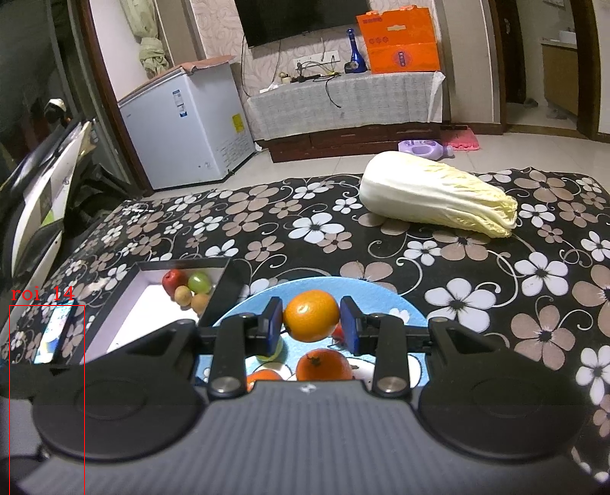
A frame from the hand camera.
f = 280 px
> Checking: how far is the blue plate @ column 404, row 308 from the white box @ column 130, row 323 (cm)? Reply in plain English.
The distance from the blue plate @ column 404, row 308 to the white box @ column 130, row 323 is 34.0 centimeters.
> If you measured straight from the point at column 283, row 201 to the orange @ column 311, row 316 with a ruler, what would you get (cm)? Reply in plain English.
distance from the point at column 283, row 201 to the orange @ column 311, row 316 is roughly 37.5 centimeters
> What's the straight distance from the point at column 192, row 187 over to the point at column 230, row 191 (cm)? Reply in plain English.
The distance from the point at column 192, row 187 to the point at column 230, row 191 is 162.7 centimeters.
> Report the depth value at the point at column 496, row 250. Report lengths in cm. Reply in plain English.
The point at column 496, row 250 lies at roughly 27.8 centimeters from the camera.
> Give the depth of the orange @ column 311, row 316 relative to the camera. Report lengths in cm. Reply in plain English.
Measured from the camera, the orange @ column 311, row 316 is 12.9 centimeters away.
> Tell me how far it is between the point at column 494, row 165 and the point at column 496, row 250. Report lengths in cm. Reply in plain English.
The distance from the point at column 494, row 165 to the point at column 496, row 250 is 141.0 centimeters.
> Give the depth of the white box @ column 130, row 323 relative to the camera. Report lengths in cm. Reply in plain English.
The image puts the white box @ column 130, row 323 at a depth of 31.4 centimeters.
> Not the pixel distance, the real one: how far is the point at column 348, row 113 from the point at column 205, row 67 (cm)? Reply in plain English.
A string stretched from the point at column 348, row 113 to the point at column 205, row 67 would measure 100.9 centimeters.
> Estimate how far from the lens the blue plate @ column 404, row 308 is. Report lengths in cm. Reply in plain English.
From the lens, the blue plate @ column 404, row 308 is about 21.7 centimeters away.
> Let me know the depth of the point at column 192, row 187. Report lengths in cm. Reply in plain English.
The point at column 192, row 187 appears at a camera distance of 202.0 centimeters.
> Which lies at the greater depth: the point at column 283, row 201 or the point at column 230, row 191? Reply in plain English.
Checking the point at column 283, row 201 against the point at column 230, row 191, the farther from the camera turns out to be the point at column 230, row 191.
